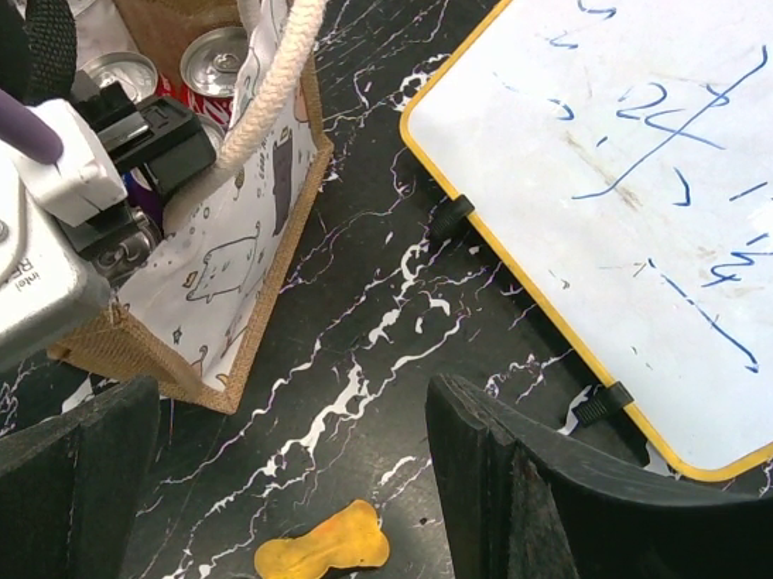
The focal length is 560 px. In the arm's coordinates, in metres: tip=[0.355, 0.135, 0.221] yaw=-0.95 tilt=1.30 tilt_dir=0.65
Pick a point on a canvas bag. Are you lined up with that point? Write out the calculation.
Canvas bag: at (185, 322)
Spot straight below the gripper: (340, 487)
Offset right in the image ~ -0.070 m
Offset up in the image ~ 0.070 m
Image right, in the arm's axes = (cos(yaw), sin(yaw)) = (cos(-0.95), sin(-0.95)) = (0.582, -0.813)
Image up, in the arm's axes = (-sin(yaw), cos(yaw)) = (0.813, 0.582)
Move = offset right * image right + offset up * image up = -0.070 * (0.582, -0.813) + 0.070 * (0.813, 0.582) = (0.016, 0.098) m
Target = tip + move = (0.355, 0.135) + (0.016, 0.098) = (0.371, 0.233) m
Distance to move = sqrt(0.016**2 + 0.098**2) = 0.099 m
Lined up (within 0.02 m)? 0.099 >= 0.02, so no
